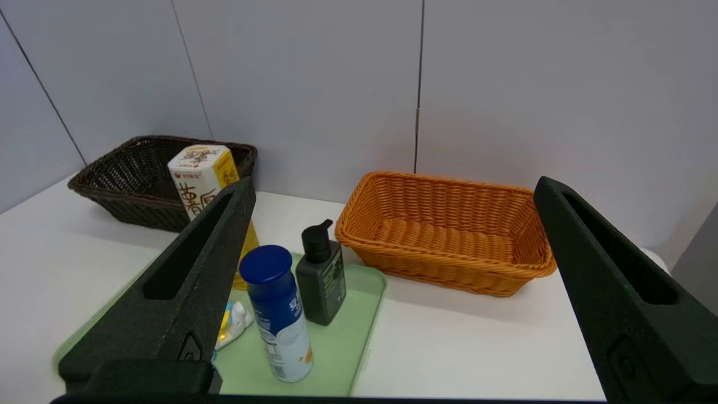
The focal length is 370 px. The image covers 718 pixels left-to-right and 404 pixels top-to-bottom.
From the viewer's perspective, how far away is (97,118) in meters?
0.781

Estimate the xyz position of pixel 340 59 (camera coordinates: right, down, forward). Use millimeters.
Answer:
(-33, -219, 550)

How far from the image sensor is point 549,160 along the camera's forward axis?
550 millimetres

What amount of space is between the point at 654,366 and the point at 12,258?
0.864m

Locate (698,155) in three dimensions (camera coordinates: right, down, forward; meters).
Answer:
(0.455, -0.066, 0.488)

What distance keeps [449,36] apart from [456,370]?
428 mm

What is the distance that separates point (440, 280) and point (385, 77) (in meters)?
0.312

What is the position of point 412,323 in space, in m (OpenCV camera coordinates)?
(0.068, 0.160, 0.488)

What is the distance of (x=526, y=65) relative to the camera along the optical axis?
481 mm

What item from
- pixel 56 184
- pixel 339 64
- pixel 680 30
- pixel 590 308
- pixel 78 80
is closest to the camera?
pixel 590 308

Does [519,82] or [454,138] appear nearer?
[519,82]

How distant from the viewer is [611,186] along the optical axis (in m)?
0.547

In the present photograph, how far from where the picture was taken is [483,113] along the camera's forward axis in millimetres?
536

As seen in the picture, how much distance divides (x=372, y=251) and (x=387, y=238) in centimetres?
12.9

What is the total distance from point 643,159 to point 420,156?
1.039 feet

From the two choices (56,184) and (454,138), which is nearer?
(454,138)

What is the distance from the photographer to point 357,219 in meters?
0.570

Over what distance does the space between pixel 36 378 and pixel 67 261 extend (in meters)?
0.227

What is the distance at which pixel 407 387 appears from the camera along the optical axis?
41.7 cm

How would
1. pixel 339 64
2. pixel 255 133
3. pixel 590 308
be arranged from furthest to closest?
pixel 255 133 > pixel 339 64 > pixel 590 308

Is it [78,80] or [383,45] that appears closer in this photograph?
[383,45]

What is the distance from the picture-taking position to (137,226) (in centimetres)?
68.2

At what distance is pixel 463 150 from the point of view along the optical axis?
0.581 m
